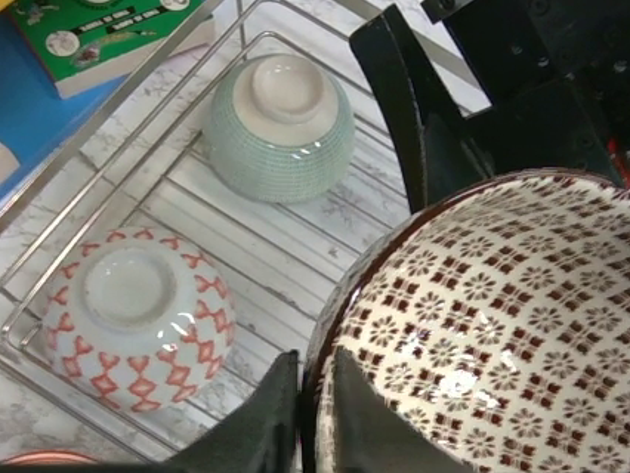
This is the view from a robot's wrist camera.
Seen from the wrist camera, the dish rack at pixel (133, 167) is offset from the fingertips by 13.0 cm to the left.
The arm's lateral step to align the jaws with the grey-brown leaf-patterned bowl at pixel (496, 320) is 5.4 cm to the right.
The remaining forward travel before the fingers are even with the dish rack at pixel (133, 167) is 24.6 cm.
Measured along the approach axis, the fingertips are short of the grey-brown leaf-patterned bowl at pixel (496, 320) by 2.4 cm.
